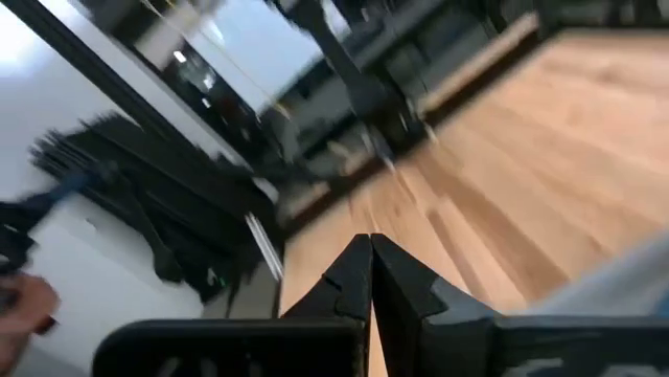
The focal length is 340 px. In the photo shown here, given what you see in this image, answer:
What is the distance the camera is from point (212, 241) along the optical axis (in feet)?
9.258

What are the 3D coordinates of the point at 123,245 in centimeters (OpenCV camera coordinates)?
(-184.2, 46.6, 285.7)

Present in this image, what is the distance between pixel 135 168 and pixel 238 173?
8.076 feet

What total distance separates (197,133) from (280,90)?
0.989 m

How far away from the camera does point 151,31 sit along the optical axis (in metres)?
2.948

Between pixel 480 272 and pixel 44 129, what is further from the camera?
pixel 44 129

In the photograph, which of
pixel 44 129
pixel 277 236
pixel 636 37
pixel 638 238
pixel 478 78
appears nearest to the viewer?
pixel 638 238

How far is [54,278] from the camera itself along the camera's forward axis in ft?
9.052

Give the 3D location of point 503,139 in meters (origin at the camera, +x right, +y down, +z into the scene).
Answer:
(0.264, -0.082, 0.546)

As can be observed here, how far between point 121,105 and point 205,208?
8.239 ft

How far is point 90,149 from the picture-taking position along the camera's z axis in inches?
100.03

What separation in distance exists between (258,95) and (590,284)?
3243mm

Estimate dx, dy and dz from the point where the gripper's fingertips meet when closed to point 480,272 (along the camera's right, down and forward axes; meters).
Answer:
(0.153, 0.077, 0.285)

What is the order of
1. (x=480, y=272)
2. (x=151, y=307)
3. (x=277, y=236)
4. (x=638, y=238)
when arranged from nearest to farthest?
(x=638, y=238), (x=480, y=272), (x=277, y=236), (x=151, y=307)

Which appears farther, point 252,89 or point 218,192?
point 252,89

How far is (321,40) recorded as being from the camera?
26.93 inches

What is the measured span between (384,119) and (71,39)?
576 millimetres

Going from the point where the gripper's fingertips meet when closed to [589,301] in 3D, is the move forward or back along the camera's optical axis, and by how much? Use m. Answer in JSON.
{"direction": "forward", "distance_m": 0.175}

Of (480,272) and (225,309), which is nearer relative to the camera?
(480,272)

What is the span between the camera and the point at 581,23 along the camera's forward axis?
617 mm

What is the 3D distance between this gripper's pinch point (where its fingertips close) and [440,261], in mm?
369

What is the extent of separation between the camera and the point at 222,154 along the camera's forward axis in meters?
3.584

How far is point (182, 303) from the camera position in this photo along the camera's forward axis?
3024mm

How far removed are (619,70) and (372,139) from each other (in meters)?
0.501

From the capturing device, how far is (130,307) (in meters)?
2.970

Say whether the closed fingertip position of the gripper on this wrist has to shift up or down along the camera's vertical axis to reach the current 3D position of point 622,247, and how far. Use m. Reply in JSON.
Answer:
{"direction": "down", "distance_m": 0.034}

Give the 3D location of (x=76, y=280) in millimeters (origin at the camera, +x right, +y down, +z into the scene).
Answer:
(-2197, 744, 2790)
